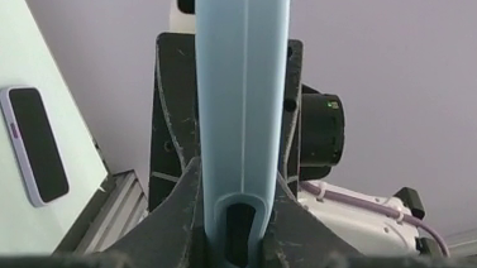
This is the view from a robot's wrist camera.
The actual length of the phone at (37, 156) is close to 5.8 inches.
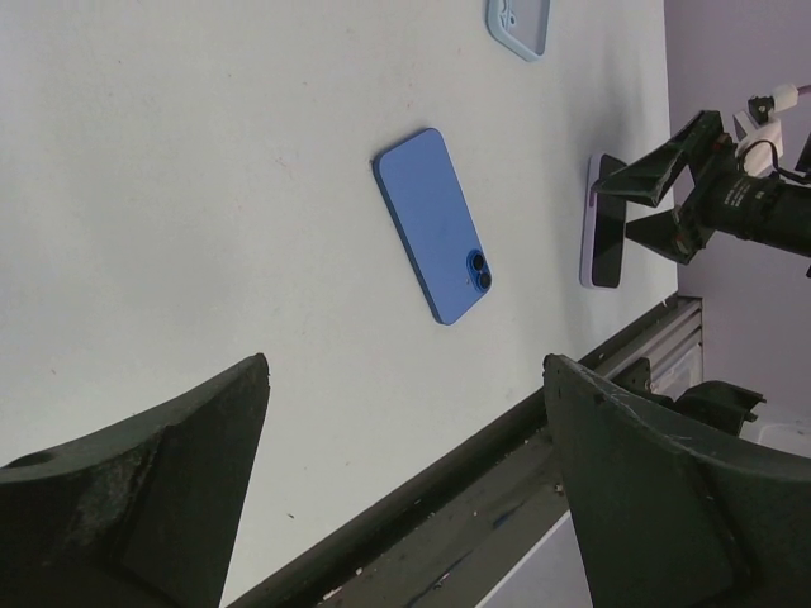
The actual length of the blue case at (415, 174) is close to 5.7 inches.
